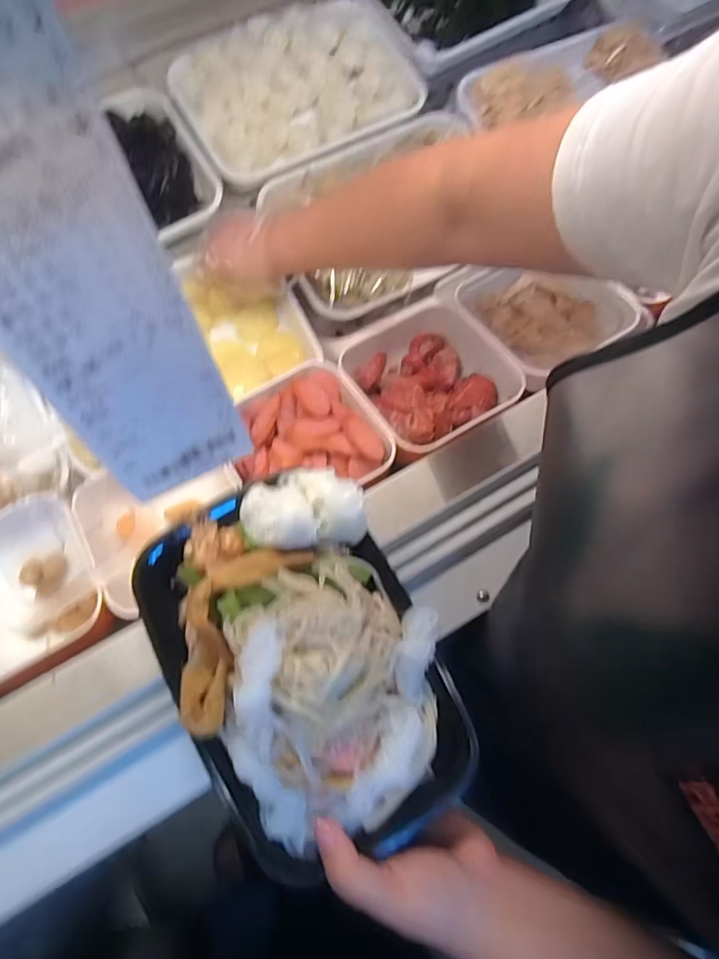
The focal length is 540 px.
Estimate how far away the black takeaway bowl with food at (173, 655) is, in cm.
29.7
